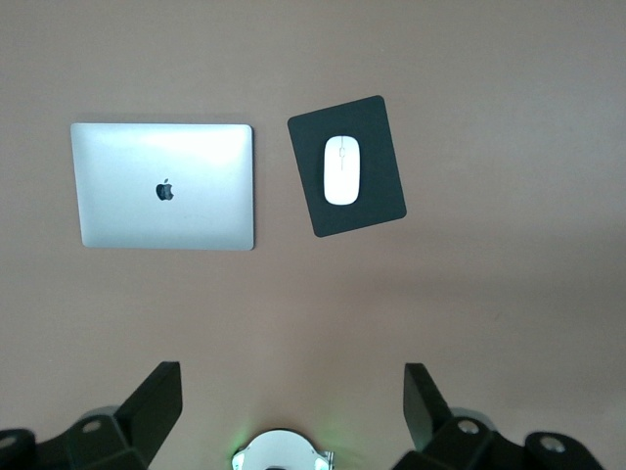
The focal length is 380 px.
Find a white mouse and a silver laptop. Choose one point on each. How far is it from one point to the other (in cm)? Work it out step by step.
White mouse: pixel (342, 154), depth ≈ 61.7 cm
Silver laptop: pixel (159, 185), depth ≈ 64.2 cm
Difference across the image ≈ 31.2 cm
Depth difference = 64.2 - 61.7 = 2.5 cm
Distance = √(difference across the image² + depth difference²) = √(31.2² + 2.5²) = 31.3 cm
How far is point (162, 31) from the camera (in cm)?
60.5
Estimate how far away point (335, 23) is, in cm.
60.1
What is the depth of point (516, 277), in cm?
67.6
